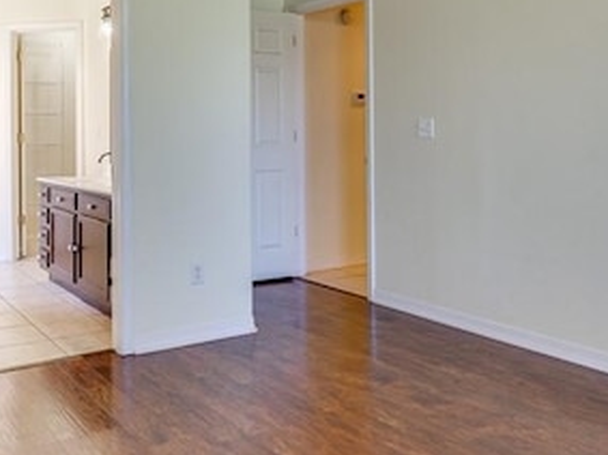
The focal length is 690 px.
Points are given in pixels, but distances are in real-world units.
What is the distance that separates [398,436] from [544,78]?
1996 mm

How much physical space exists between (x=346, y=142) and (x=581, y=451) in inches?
134

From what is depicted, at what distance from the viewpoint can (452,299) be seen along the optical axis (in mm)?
4218

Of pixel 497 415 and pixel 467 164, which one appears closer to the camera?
pixel 497 415

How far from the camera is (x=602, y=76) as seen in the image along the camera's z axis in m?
3.37

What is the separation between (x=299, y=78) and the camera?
208 inches

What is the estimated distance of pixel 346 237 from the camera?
19.0 feet

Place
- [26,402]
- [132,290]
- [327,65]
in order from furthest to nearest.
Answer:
[327,65] > [132,290] > [26,402]

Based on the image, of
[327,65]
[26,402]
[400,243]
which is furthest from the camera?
[327,65]

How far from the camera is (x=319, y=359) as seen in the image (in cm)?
356

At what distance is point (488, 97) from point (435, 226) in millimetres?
840

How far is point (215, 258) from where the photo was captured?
3.87 meters

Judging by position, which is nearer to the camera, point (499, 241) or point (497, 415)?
point (497, 415)

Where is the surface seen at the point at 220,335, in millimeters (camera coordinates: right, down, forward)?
(-476, 594, 3881)

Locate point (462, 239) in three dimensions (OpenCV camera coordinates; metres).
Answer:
(0.90, 0.05, 4.11)

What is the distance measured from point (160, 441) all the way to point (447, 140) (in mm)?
2442

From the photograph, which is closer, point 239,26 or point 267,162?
point 239,26

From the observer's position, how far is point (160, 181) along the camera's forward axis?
3.60 metres

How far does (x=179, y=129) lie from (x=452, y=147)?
161cm

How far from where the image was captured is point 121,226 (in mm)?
3499

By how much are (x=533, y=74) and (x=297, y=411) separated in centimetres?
211

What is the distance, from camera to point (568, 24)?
3.48 meters

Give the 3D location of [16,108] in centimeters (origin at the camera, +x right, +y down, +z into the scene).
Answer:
(-264, -109, 601)
